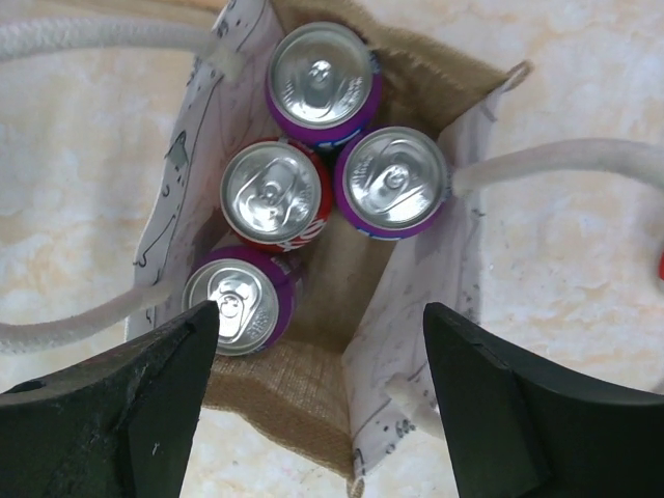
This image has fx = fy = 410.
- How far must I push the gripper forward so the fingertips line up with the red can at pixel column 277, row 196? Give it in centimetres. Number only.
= 8.2
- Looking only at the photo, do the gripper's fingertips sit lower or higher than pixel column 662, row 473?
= Higher.
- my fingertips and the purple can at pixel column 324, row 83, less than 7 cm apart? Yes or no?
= No.
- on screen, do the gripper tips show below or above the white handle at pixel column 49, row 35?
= Below.
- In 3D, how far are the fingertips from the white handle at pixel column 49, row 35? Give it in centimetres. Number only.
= 12.6
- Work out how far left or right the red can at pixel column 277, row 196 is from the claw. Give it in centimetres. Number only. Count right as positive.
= -2.5
